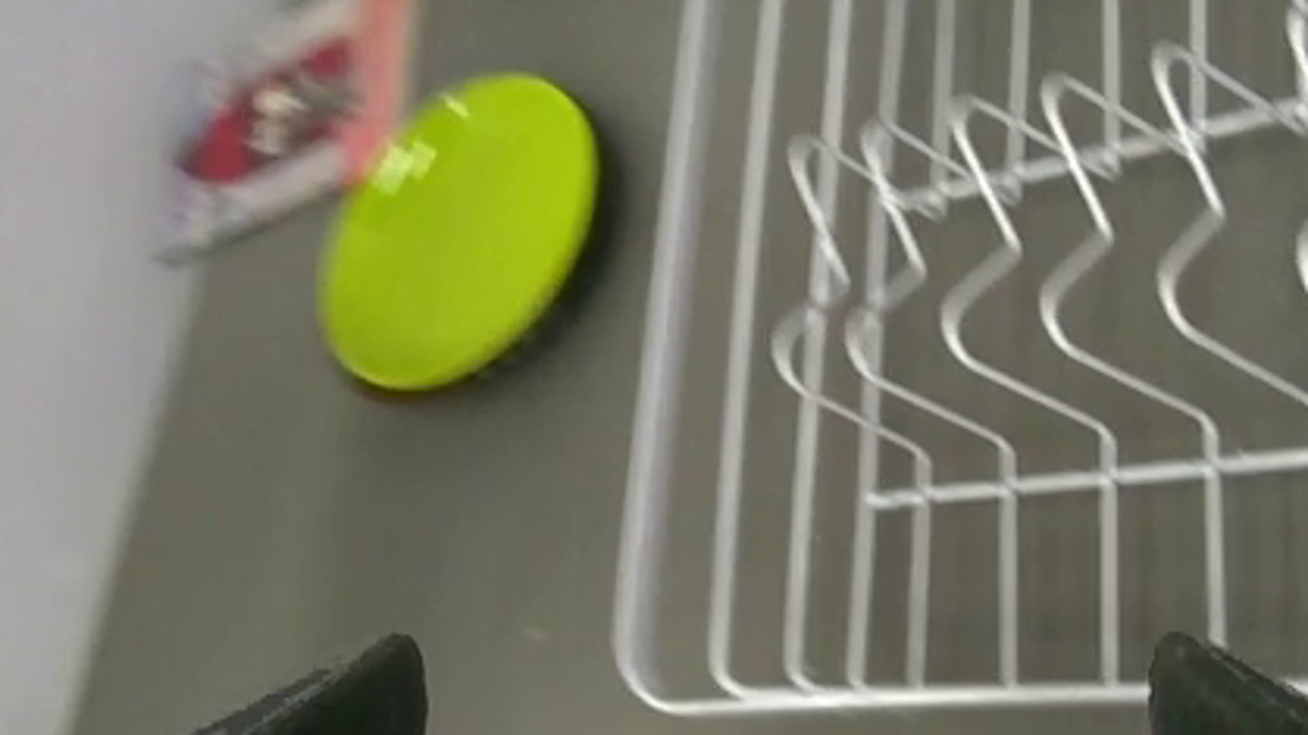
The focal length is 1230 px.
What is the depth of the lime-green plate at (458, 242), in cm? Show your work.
Physical span ≈ 15.0 cm
Edges: (356, 373), (569, 99)
Apparent span = sqrt((569 - 356)^2 + (373 - 99)^2) = 347 px
Distance = focal length * physical span / apparent span = 1230 * 15.0 / 347 = 53.2 cm
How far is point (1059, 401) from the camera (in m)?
0.395
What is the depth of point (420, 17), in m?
0.652
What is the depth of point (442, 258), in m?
0.552
